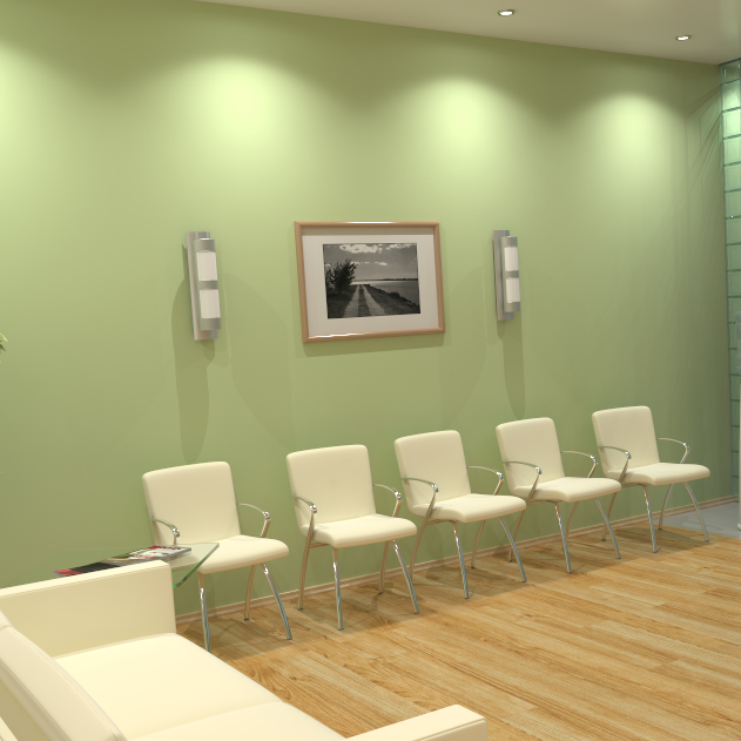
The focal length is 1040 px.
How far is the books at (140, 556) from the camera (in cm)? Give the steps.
Edge pixels: (101, 560), (190, 552)
Physical size ≈ 39.5 cm
Size in the image = √((190 − 101)² + (560 − 552)²) = 89 px
Depth = focal length × physical size / size in the image = 1040 × 39.5 / 89 = 461.6 cm
